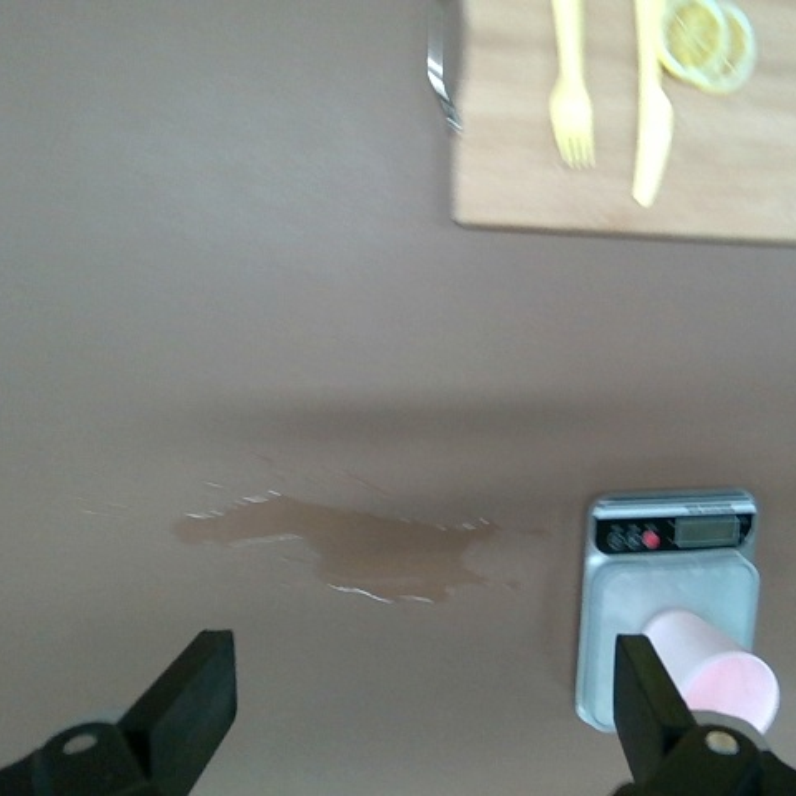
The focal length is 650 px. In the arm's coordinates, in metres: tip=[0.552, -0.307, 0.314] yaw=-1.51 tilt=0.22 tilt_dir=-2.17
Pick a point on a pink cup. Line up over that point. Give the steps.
Pink cup: pixel (718, 679)
Going straight down, the gripper lands at: (376, 396)
Offset right in the image ≈ 0.214 m
Offset up in the image ≈ -0.183 m
Image right, in the arm's axes = (cos(yaw), sin(yaw)) = (cos(-1.51), sin(-1.51)) = (0.061, -0.998)
Image up, in the arm's axes = (-sin(yaw), cos(yaw)) = (0.998, 0.061)
Move = offset right × image right + offset up × image up = 0.214 × (0.061, -0.998) + (-0.183) × (0.998, 0.061) = (-0.170, -0.225) m
Goal = tip + move = (0.552, -0.307) + (-0.170, -0.225) = (0.382, -0.532) m
Length of the move = √((-0.170)² + (-0.225)²) = 0.282 m
Lined up before the move (within 0.02 m)? 0.282 ≥ 0.02, so no
